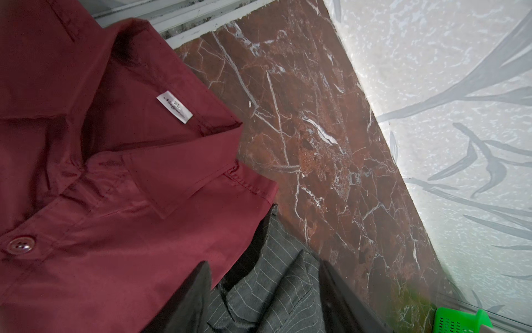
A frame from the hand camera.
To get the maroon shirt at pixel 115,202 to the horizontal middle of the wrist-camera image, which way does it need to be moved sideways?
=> right
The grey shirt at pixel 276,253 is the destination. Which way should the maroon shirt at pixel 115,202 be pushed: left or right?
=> right
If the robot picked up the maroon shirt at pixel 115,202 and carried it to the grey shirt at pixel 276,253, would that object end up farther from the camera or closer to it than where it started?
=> farther
